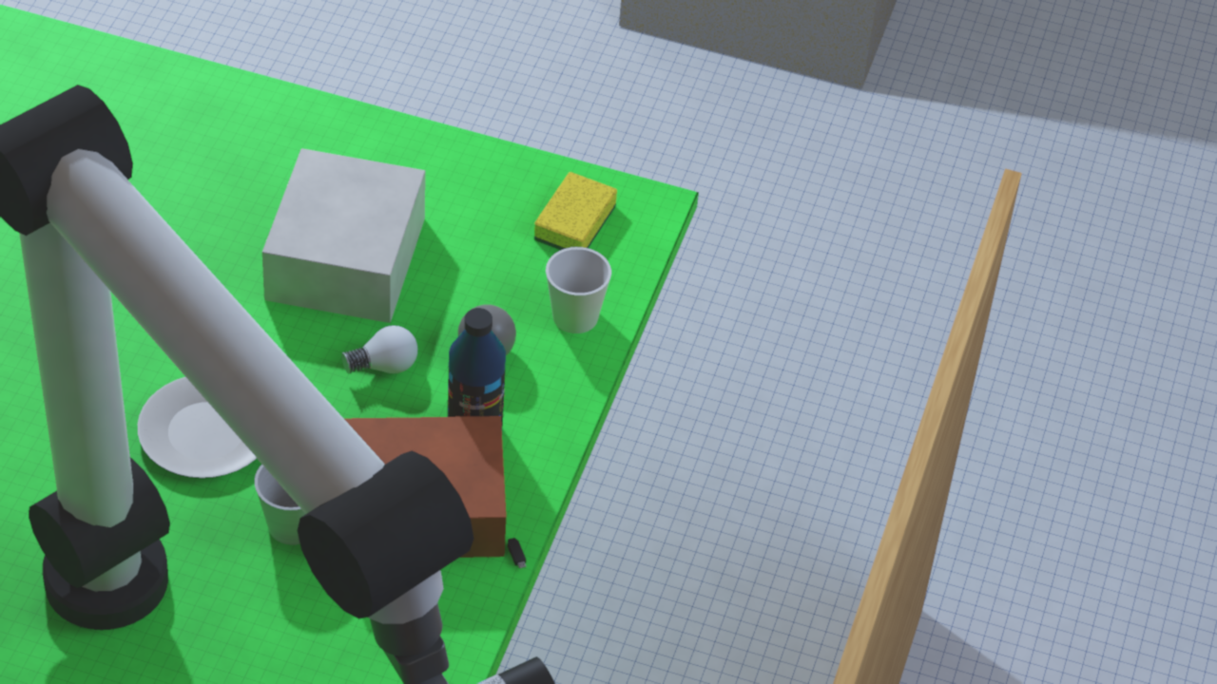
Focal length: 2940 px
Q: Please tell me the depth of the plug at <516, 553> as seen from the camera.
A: 3.17 metres
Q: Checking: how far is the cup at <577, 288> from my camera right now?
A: 3.41 metres
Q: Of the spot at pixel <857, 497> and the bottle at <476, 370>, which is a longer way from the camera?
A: the spot at pixel <857, 497>
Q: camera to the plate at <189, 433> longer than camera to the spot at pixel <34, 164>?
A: yes
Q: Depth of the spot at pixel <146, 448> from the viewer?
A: 3.23 metres
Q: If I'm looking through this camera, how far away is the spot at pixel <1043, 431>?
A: 4.24 metres
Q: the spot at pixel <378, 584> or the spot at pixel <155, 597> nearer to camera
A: the spot at pixel <378, 584>
